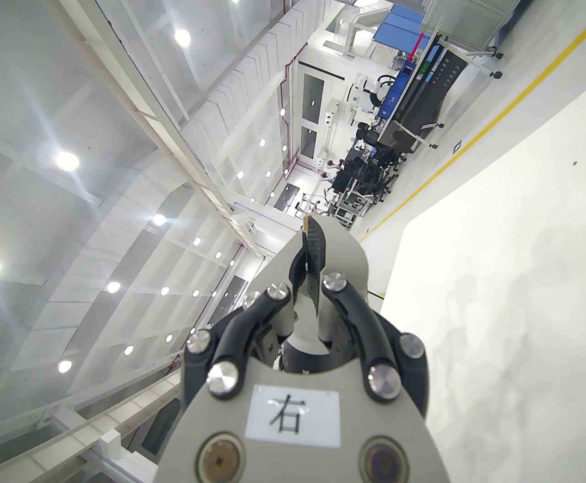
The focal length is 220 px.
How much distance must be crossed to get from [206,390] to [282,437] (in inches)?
1.11

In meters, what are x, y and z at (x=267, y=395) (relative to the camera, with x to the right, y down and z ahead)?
(-0.008, 0.053, 0.068)

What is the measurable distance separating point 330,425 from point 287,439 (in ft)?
0.042

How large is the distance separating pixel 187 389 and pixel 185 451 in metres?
0.021

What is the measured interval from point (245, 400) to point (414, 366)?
0.062 m

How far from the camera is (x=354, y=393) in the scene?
0.223ft

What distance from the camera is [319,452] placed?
0.054 meters

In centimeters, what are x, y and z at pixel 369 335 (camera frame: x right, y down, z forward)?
(3.0, 4.1, 8.4)

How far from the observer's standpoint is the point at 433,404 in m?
0.288

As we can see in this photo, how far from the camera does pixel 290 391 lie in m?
0.068

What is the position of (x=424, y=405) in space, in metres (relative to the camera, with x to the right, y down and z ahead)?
(0.046, 0.060, 0.071)

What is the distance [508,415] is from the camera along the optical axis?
0.616 ft

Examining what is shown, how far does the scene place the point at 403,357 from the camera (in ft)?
0.268

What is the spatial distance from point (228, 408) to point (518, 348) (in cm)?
30.5

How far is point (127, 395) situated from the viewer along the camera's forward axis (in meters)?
5.116

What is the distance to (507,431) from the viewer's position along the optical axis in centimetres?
18.1

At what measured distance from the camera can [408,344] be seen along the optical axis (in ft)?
0.281
